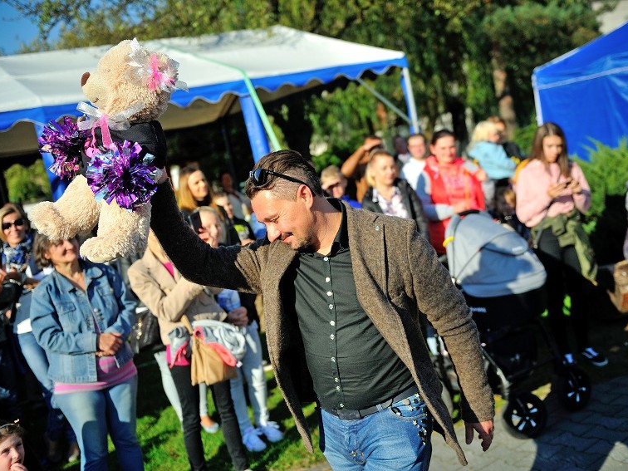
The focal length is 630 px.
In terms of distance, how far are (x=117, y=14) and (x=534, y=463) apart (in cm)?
1077

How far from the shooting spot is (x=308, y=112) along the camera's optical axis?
13.8 m

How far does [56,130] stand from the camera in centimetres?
213

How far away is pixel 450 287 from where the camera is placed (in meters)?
2.54

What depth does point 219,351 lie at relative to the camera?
440 centimetres

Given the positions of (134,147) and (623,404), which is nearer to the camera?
(134,147)

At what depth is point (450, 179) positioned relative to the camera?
624 cm

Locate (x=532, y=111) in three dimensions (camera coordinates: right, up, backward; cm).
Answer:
(880, 500, -2560)

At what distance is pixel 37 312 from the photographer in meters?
3.98

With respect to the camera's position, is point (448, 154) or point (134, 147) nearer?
point (134, 147)

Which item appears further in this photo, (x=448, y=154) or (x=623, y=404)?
(x=448, y=154)

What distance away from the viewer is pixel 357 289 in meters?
2.46

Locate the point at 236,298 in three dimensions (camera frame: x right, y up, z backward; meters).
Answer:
(-0.61, -0.49, -4.95)

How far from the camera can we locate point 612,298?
6614 millimetres

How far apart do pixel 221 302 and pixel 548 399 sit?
2819 mm

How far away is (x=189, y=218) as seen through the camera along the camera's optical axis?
15.0 ft

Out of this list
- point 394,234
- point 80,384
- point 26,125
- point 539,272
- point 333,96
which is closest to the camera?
point 394,234

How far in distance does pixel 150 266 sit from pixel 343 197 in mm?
2732

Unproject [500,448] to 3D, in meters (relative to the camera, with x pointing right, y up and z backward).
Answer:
(1.34, -1.53, -4.56)

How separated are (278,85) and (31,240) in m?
3.72

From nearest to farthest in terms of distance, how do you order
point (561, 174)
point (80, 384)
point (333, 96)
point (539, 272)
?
point (80, 384)
point (539, 272)
point (561, 174)
point (333, 96)

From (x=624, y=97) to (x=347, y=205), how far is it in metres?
11.7

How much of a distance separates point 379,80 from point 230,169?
6.31 metres
